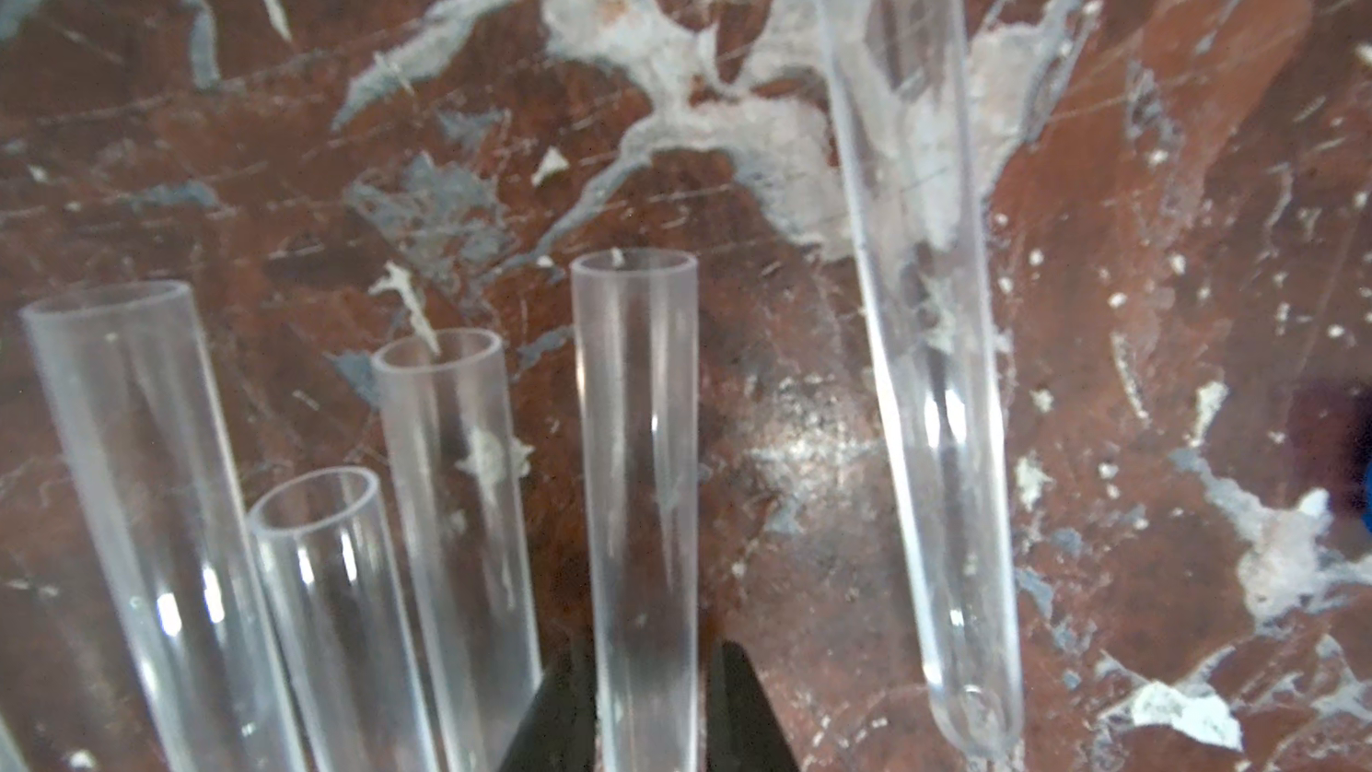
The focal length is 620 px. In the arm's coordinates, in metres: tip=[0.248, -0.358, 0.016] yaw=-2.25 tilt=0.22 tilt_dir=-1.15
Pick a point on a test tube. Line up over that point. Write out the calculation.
Test tube: at (440, 381)
Going straight down, the gripper lands at: (649, 675)
Offset right in the image ≈ -0.028 m
Offset up in the image ≈ 0.046 m
Image right, in the arm's axes = (cos(yaw), sin(yaw)) = (cos(-2.25), sin(-2.25)) = (-0.628, -0.778)
Image up, in the arm's axes = (-sin(yaw), cos(yaw)) = (0.778, -0.628)
Move = offset right · image right + offset up · image up = -0.028 · (-0.628, -0.778) + 0.046 · (0.778, -0.628) = (0.053, -0.007) m
New position = tip + move = (0.248, -0.358) + (0.053, -0.007) = (0.301, -0.365) m
Distance to move = √(0.053² + (-0.007)²) = 0.053 m
Lined up before the move (within 0.02 m)? 0.053 ≥ 0.02, so no
